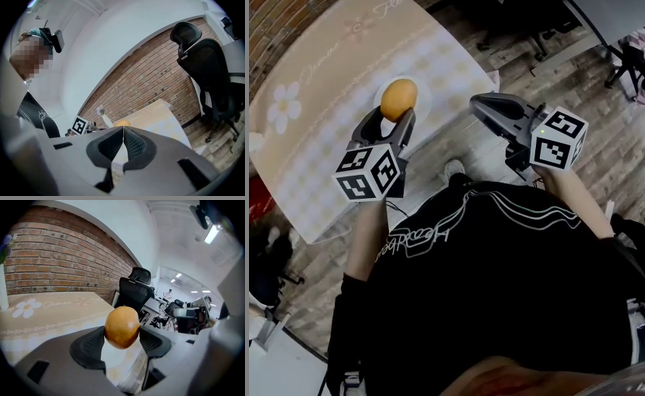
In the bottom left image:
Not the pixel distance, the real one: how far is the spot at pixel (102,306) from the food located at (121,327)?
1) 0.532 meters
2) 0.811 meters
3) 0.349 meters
3)
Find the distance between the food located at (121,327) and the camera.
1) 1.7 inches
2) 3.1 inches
2)
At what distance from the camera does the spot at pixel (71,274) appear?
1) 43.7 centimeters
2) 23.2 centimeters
1)
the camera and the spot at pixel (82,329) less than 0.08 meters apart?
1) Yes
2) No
2)
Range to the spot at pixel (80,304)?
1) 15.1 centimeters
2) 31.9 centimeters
2)
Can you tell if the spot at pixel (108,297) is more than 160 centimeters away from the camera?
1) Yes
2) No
2)
